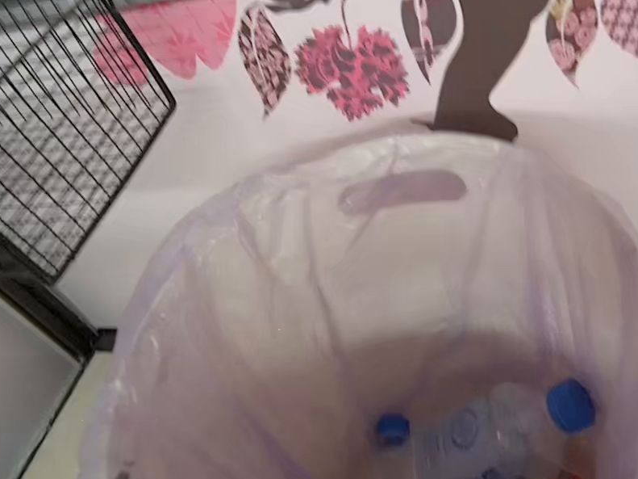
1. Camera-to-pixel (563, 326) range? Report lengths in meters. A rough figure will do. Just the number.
0.35
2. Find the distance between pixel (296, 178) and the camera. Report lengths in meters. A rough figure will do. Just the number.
0.35
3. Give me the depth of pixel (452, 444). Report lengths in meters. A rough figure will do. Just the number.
0.40
